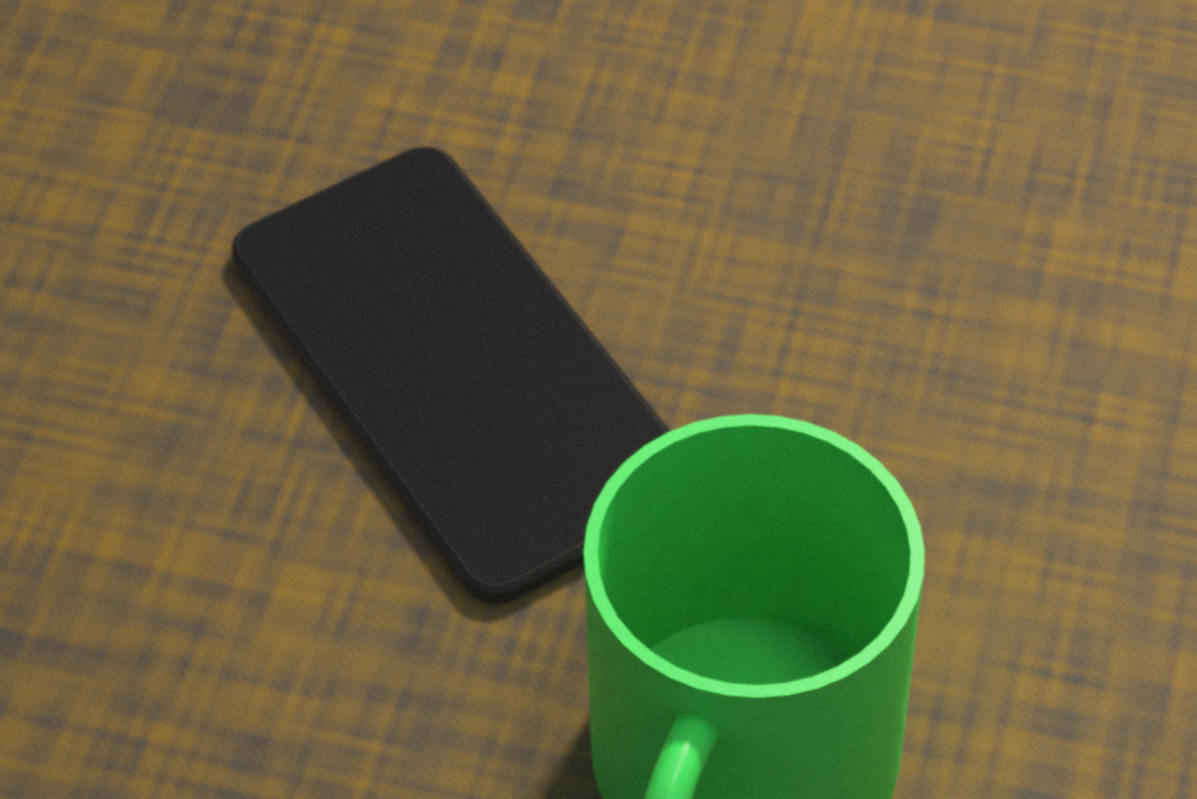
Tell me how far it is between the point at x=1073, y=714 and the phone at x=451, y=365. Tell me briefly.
Roughly 189 millimeters.

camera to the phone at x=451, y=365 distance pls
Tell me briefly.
Around 817 millimeters.

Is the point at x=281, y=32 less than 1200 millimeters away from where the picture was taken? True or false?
true

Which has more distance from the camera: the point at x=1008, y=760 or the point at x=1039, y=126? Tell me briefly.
The point at x=1039, y=126, it's more distant.

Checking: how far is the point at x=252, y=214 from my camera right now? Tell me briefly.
Its depth is about 861 millimeters.

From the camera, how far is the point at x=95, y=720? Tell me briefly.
Somewhere near 763 millimeters.

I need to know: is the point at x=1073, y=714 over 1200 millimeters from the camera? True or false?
false

